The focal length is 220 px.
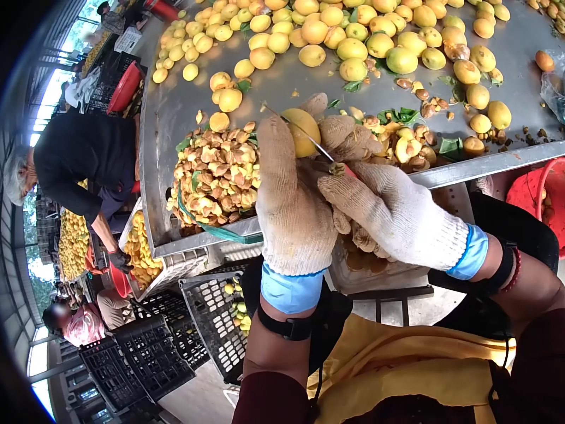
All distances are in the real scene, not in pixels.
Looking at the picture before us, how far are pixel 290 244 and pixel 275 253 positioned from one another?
0.062 feet

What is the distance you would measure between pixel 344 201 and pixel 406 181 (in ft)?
0.187

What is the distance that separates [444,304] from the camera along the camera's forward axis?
1.927 feet

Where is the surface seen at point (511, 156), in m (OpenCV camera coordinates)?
(0.317, -0.084, 0.168)

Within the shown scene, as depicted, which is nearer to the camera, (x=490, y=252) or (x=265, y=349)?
(x=490, y=252)

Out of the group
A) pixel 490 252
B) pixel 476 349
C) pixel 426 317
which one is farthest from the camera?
pixel 426 317

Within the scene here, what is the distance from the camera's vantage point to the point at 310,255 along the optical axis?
18.7 cm

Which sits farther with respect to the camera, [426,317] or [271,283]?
[426,317]

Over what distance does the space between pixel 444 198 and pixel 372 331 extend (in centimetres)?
39.3

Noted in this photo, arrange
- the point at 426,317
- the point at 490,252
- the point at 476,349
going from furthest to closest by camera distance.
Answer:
the point at 426,317
the point at 476,349
the point at 490,252

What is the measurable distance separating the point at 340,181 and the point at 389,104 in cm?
24.8

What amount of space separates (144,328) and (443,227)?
3.553ft

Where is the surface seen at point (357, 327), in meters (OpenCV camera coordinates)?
(0.132, 0.216, 0.345)

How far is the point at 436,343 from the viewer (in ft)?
0.756

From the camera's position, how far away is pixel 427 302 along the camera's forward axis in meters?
0.620

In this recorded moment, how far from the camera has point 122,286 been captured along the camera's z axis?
116.1 centimetres

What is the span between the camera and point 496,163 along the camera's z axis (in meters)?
0.182

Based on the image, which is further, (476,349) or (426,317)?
(426,317)

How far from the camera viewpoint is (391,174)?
159mm

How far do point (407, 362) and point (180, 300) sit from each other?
130.7 centimetres

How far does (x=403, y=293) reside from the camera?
61.4 cm

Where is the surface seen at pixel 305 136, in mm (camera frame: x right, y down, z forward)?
(16, -58, 158)

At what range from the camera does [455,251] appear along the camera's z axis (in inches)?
5.28
